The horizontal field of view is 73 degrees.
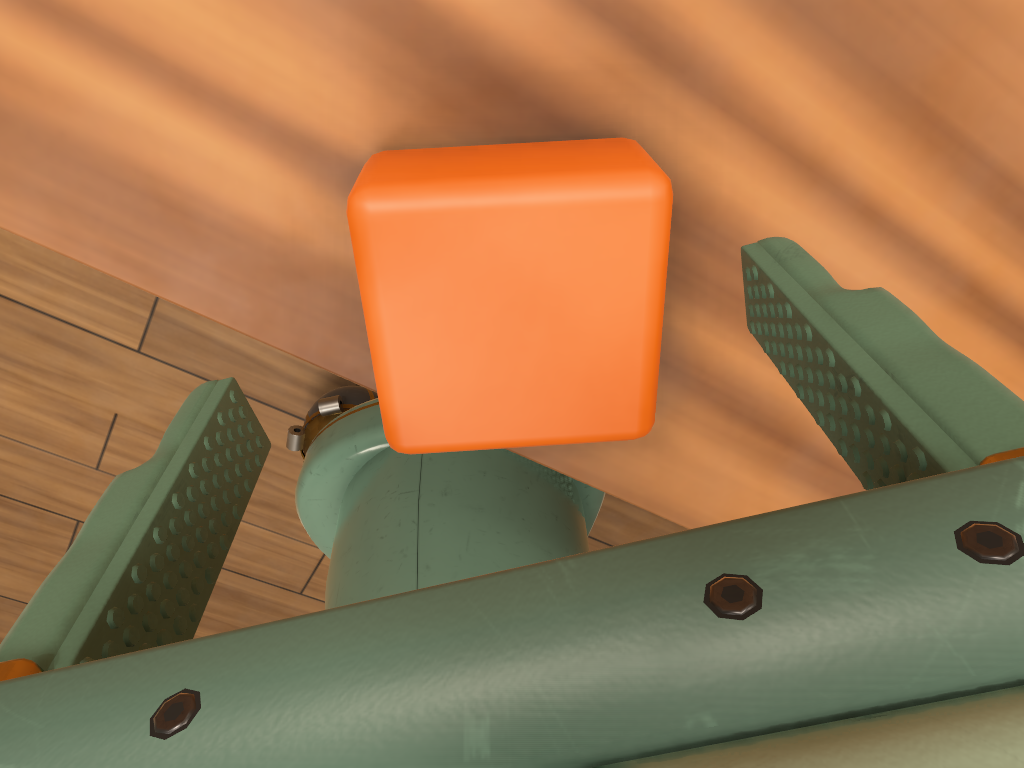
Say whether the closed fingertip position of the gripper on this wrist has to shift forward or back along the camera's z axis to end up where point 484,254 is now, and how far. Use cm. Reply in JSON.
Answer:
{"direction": "forward", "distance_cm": 3.7}

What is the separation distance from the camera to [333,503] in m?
0.999

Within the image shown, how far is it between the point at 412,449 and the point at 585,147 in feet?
0.354

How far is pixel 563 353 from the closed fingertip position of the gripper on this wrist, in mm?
59

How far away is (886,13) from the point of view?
209 millimetres

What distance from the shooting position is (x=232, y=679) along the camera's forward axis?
6.4 centimetres

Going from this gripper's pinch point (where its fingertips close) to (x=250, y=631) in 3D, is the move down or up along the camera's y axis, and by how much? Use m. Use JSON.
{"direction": "down", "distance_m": 0.032}

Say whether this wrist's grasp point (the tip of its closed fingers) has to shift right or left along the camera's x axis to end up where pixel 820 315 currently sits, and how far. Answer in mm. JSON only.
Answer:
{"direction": "right", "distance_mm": 55}

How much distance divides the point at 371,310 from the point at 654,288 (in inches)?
3.20

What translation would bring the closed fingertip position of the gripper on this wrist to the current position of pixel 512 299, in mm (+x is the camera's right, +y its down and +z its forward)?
(5, -17, 45)

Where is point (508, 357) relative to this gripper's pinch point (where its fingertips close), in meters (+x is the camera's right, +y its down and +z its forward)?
(0.004, -0.001, 0.055)

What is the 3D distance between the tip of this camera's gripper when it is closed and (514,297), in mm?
48

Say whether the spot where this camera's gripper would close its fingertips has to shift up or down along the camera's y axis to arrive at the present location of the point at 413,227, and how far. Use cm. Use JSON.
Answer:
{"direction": "up", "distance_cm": 3.5}

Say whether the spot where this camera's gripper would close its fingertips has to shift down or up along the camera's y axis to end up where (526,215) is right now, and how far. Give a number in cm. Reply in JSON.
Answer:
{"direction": "up", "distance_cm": 3.8}

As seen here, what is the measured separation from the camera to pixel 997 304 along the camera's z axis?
0.864 feet

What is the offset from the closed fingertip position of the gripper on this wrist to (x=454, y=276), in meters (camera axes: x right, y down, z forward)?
(-0.011, -0.023, 0.040)

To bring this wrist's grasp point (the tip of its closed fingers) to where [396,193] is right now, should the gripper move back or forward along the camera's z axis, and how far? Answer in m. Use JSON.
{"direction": "forward", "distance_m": 0.030}

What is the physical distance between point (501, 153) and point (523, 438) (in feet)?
0.288

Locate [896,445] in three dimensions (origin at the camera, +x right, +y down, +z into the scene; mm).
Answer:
(50, 8, 90)

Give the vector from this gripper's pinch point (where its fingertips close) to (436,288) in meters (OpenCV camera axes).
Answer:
(-0.016, -0.020, 0.042)
